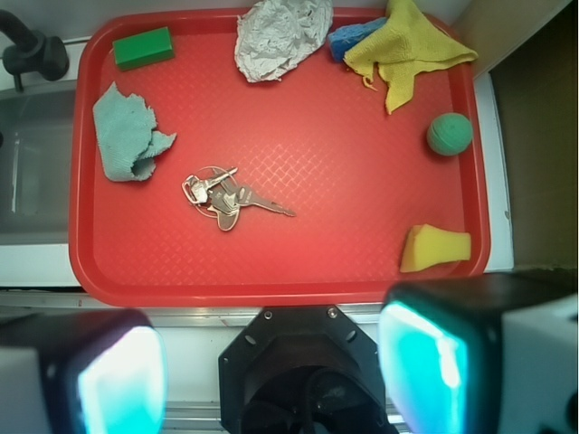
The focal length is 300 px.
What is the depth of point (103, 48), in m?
0.317
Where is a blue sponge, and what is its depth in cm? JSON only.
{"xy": [352, 36], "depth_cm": 28.4}
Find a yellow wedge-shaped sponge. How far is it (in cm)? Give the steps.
Position in the image: (434, 249)
Edge pixels: (435, 227), (435, 265)
Span in pixels = 265 − 227 = 38 px
Actual span ≈ 3.7 cm
Depth = focal length × actual span / span in pixels = 300 × 3.7 / 38 = 29.2 cm
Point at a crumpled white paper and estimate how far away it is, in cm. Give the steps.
Position in the image: (280, 36)
Edge pixels: (236, 41), (324, 41)
Span in pixels = 324 − 236 = 88 px
Actual span ≈ 8.9 cm
Depth = focal length × actual span / span in pixels = 300 × 8.9 / 88 = 30.3 cm
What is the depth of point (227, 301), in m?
0.287
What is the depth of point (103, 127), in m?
0.305
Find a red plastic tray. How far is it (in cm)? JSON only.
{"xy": [272, 270], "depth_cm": 29.8}
